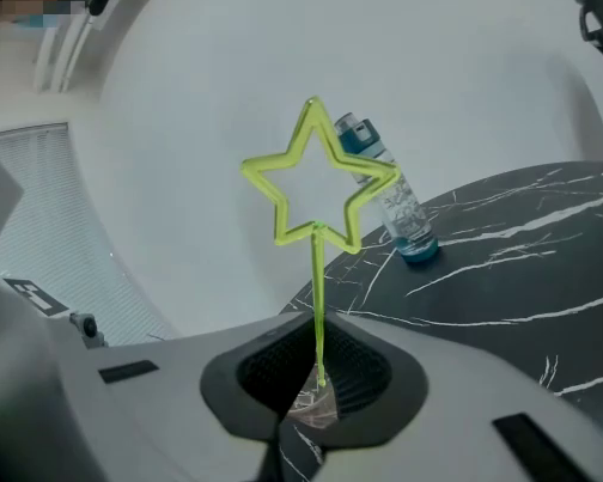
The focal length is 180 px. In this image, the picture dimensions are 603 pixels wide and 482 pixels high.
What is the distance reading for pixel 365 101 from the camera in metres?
0.446

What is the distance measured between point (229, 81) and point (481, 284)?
2.952ft

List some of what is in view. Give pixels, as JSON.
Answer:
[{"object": "lime-green star-topped stick", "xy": [318, 279]}]

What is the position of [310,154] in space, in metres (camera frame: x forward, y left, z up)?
(0.568, -0.026, 0.292)

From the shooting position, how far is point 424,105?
39.6 centimetres

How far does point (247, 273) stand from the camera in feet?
2.418

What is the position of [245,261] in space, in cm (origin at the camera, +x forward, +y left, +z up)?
(72.0, 22.4, -8.3)

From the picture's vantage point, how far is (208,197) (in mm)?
676

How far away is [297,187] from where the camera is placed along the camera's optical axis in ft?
2.036

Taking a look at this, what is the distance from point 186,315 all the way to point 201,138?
912 millimetres

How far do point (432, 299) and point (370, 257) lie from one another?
20.8cm

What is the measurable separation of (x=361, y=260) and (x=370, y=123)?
0.992 ft

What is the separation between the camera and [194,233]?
74.1 centimetres

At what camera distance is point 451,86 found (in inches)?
13.21

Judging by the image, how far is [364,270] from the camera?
37.4cm

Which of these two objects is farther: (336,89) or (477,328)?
(336,89)

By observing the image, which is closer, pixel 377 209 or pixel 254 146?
pixel 377 209
